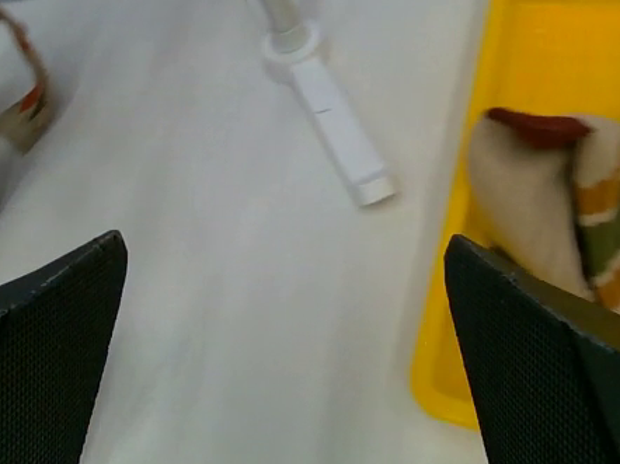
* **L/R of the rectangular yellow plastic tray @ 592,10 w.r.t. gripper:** right
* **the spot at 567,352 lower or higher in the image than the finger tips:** lower
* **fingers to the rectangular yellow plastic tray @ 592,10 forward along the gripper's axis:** 31.1 centimetres
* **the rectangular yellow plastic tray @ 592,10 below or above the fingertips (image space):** above
